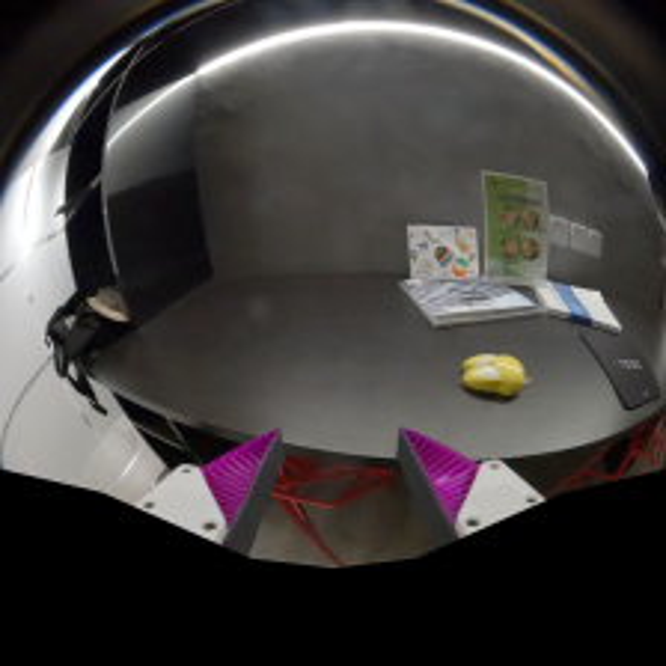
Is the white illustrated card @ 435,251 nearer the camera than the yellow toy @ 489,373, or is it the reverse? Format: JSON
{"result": "yellow toy"}

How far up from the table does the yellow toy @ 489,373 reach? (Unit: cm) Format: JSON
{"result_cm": 3.5}

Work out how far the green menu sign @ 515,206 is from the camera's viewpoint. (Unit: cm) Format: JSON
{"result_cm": 49.9}

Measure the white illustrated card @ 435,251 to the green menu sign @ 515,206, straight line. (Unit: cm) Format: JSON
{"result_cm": 28.0}

